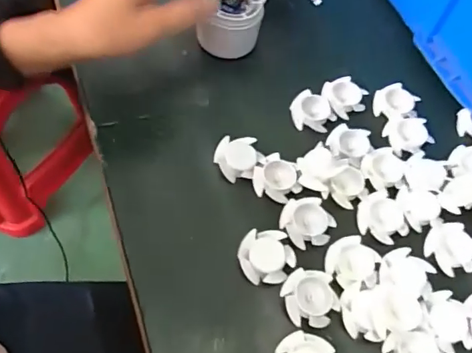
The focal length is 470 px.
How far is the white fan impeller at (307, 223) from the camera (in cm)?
37.2
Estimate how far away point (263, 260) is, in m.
0.347
